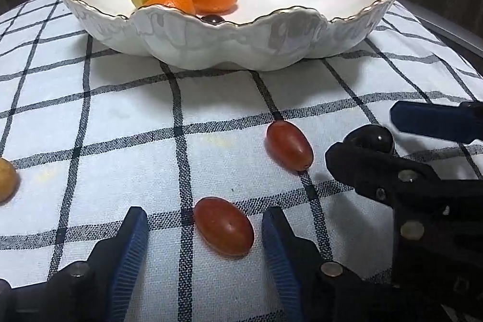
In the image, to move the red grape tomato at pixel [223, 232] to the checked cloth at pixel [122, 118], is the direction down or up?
Up.
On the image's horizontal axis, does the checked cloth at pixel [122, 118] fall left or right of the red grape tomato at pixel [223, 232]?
Left.
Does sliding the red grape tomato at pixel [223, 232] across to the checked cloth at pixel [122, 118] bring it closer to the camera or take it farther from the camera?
Farther.
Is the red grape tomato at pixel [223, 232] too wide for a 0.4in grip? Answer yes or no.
Yes.
